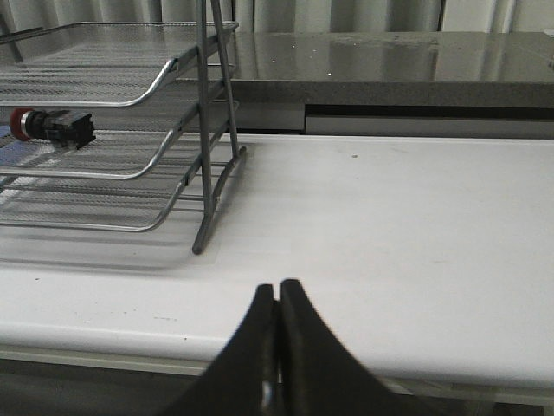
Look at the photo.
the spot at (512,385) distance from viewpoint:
31.4 centimeters
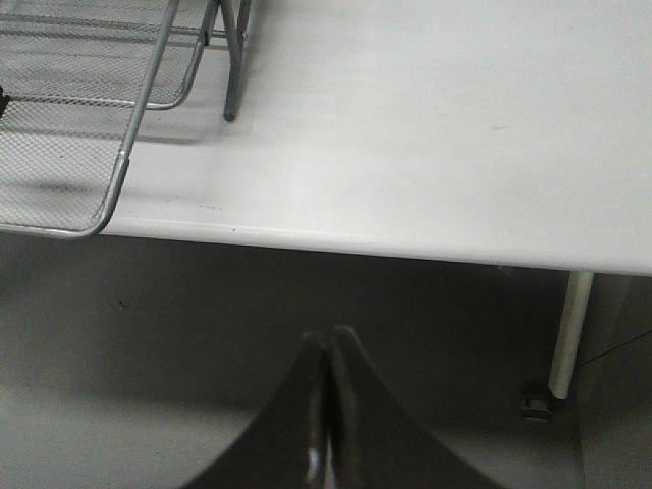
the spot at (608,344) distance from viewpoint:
81.2 centimeters
